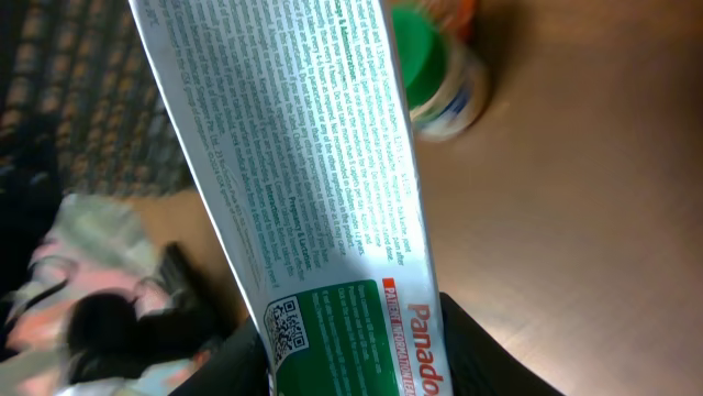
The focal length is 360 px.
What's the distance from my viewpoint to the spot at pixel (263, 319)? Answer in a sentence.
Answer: It's 7.9 cm away.
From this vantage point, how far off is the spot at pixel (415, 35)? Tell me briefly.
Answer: Estimated at 20.4 cm.
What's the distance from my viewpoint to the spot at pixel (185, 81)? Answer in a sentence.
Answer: It's roughly 6.8 cm from the lens.
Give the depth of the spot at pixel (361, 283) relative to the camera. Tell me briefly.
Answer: Roughly 8.0 cm from the viewpoint.
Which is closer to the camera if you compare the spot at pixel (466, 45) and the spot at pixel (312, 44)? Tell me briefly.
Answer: Going with the spot at pixel (312, 44).
